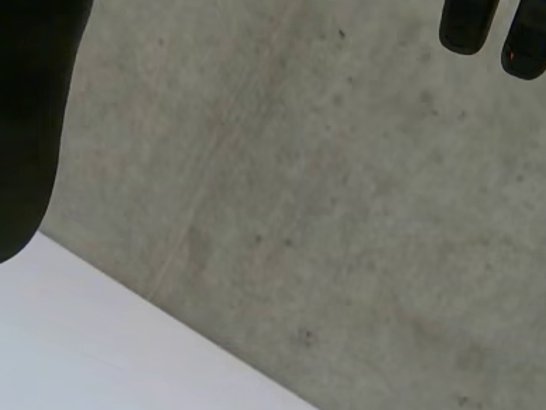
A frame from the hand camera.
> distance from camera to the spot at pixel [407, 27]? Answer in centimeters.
63.4cm
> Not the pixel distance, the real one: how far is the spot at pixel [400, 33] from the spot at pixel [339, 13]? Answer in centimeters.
7.7cm
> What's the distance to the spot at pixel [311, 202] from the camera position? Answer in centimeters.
68.8cm
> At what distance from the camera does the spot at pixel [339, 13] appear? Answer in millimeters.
656mm
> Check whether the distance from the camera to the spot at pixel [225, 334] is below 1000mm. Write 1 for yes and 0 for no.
1
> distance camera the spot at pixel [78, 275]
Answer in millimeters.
750mm
